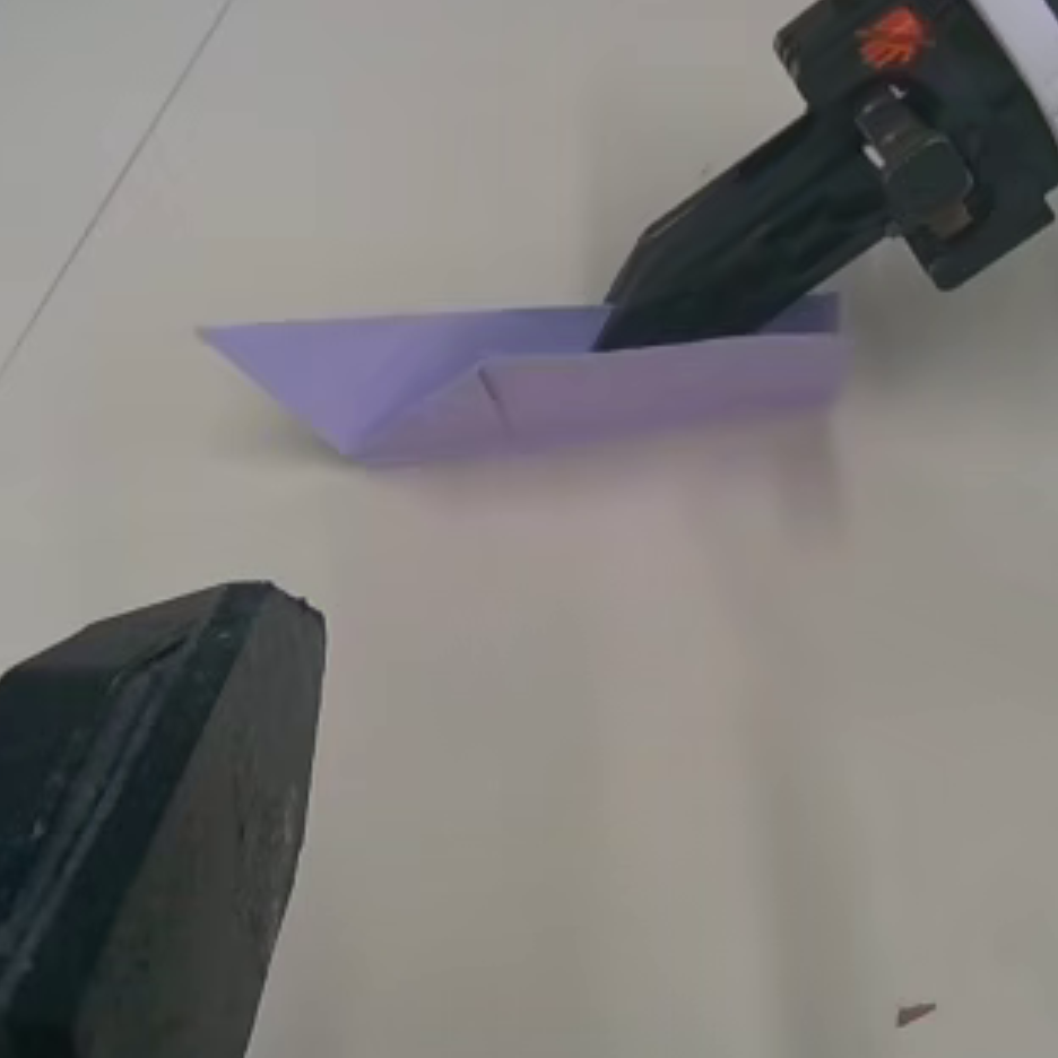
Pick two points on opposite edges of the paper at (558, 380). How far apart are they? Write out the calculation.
Physical span ≈ 13.1 cm
Endpoints: (276, 396), (845, 364)
Span in pixels = √((845 − 276)² + (396 − 364)²) = 570 px
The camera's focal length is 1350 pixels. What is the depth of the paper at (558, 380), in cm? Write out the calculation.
Depth = focal length × physical span ÷ span in pixels = 1350 × 13.1 ÷ 570 = 31.0 cm
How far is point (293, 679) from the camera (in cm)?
9.3
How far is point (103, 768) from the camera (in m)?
0.066
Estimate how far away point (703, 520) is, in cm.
29.0
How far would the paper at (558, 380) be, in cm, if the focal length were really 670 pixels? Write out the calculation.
Depth = focal length × physical span ÷ span in pixels = 670 × 13.1 ÷ 570 = 15.4 cm
